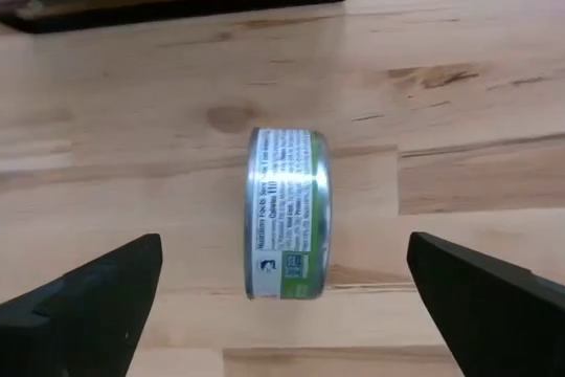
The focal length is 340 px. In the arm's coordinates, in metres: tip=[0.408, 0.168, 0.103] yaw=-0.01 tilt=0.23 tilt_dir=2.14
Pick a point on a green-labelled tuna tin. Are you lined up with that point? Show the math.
Green-labelled tuna tin: at (287, 211)
Spot straight below the gripper: (292, 226)
Error right in the image ≈ -0.003 m
Error up in the image ≈ 0.005 m
Image right, in the arm's axes = (cos(yaw), sin(yaw)) = (cos(-0.01), sin(-0.01)) = (1.000, -0.010)
Image up, in the arm's axes = (-sin(yaw), cos(yaw)) = (0.010, 1.000)
Move = error right × image right + error up × image up = -0.003 × (1.000, -0.010) + 0.005 × (0.010, 1.000) = (-0.003, 0.005) m
Goal = tip + move = (0.408, 0.168) + (-0.003, 0.005) = (0.405, 0.173) m
Length of the move = √((-0.003)² + 0.005²) = 0.006 m
Lined up (within 0.02 m)? 0.006 < 0.02, so yes
